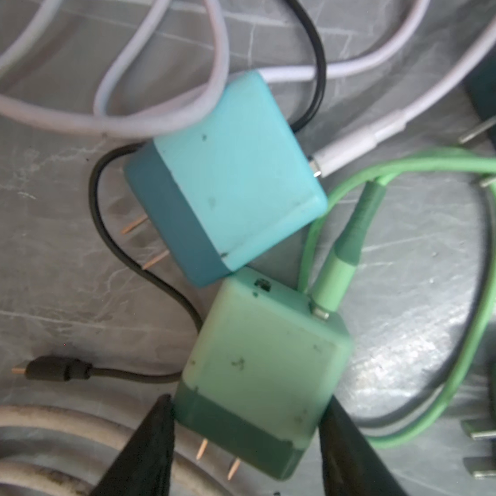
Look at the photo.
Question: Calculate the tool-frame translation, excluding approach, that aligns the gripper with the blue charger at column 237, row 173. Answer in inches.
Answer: Move 0.1 inches to the left and 2.6 inches up.

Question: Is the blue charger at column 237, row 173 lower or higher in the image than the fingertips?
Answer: In the image, the blue charger at column 237, row 173 appears higher than the fingertips.

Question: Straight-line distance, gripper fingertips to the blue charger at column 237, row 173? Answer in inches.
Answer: 2.7 inches, roughly.

